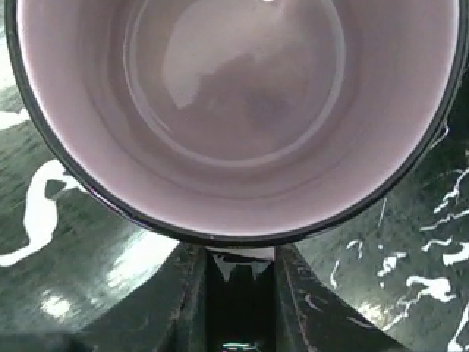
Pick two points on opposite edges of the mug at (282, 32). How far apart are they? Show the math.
Real span ≈ 8.9 cm
Endpoints: (8, 32), (466, 32)
Span in pixels = 466 − 8 = 458 px
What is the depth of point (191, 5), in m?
0.139
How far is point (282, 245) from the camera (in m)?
0.120
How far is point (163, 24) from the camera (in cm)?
13.9
